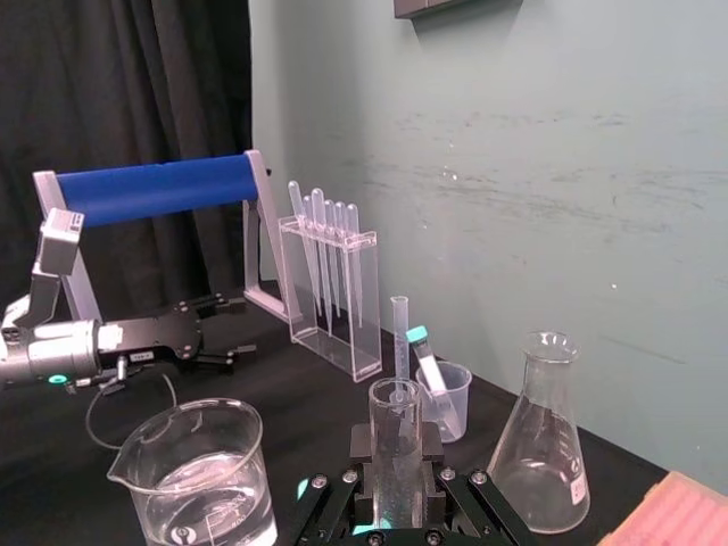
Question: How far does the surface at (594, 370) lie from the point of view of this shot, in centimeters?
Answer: I'd estimate 72.1 centimeters.

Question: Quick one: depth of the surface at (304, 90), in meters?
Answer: 1.197 meters, roughly.

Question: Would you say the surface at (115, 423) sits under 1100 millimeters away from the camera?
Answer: Yes

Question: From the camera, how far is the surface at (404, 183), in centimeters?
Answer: Looks like 97.3 centimeters.

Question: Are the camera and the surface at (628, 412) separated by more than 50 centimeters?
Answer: Yes

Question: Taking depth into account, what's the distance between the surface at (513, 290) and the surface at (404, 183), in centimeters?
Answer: 33.5 centimeters or so.

